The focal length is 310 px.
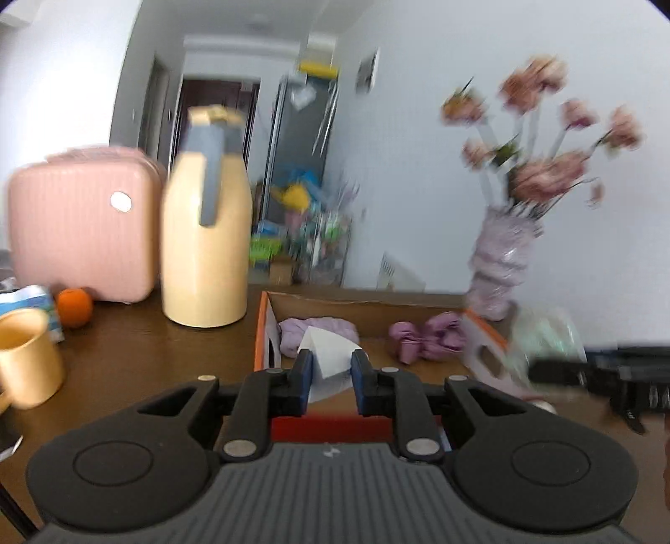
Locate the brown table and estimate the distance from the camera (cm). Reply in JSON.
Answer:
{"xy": [168, 356], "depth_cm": 35.4}

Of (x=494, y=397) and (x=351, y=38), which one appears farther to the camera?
(x=351, y=38)

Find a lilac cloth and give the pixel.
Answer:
(324, 324)

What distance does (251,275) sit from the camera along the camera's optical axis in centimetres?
259.0

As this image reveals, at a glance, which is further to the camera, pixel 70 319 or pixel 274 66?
pixel 274 66

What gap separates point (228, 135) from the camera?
1.203ft

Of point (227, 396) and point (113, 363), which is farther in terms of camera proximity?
point (113, 363)

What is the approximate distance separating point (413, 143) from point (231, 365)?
1372 mm

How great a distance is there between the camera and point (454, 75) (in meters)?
1.028

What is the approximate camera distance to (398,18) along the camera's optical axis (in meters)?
1.467

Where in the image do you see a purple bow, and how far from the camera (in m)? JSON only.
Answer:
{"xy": [427, 335], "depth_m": 0.447}

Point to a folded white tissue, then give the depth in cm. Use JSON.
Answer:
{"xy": [329, 354], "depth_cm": 15.1}

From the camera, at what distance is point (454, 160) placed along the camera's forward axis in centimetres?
109.1

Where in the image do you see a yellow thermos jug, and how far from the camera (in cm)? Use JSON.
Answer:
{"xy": [205, 247], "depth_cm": 39.0}

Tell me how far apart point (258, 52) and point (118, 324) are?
4.604 metres

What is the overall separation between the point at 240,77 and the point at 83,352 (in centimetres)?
467.3

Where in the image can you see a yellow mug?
(25, 360)

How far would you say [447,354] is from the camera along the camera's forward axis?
1.418ft

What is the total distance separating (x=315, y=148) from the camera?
2.839m

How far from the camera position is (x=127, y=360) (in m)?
0.323

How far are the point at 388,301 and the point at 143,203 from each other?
0.489m

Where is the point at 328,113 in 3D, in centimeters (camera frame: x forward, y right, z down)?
(271.0, -5.1, -161.3)

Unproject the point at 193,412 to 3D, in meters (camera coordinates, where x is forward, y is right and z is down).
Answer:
(0.070, -0.036, 0.034)
